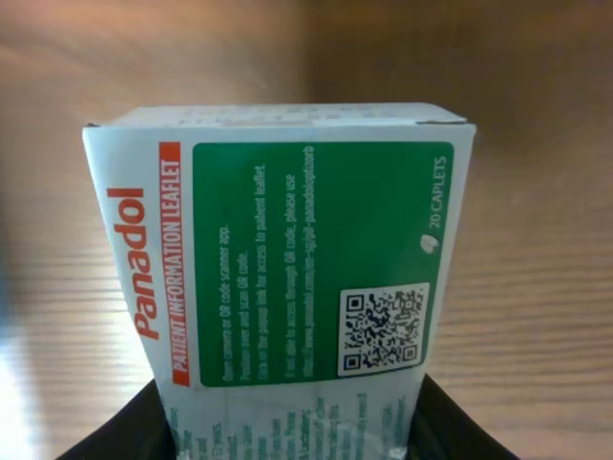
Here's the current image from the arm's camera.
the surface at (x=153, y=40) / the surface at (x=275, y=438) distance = 12 centimeters
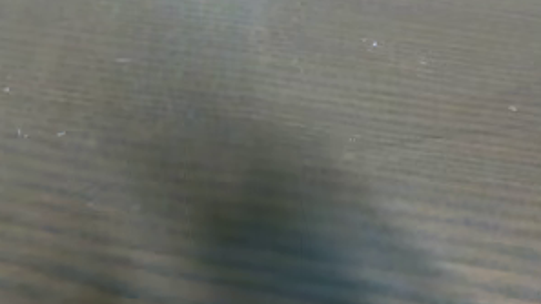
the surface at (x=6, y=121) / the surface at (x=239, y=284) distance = 11 centimeters
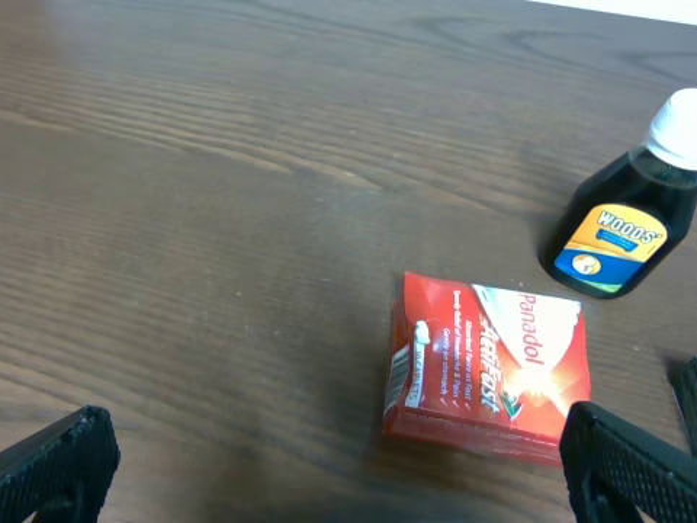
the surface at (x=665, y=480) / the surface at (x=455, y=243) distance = 23 centimeters
